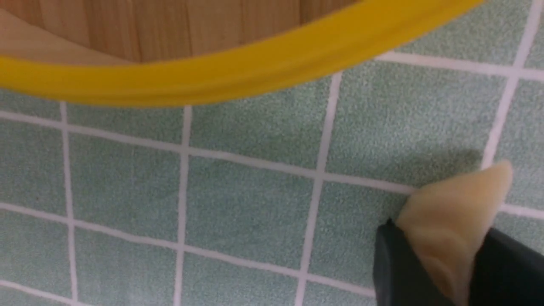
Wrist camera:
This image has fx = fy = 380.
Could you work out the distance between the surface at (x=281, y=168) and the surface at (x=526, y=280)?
7.6 centimeters.
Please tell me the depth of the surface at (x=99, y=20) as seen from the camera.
13.0 centimeters.
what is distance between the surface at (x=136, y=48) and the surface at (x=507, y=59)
11.4 centimeters.
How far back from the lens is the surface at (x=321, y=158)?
12.9 centimeters.
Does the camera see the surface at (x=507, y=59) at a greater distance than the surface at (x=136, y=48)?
No.
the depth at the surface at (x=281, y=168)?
13.3 centimeters.
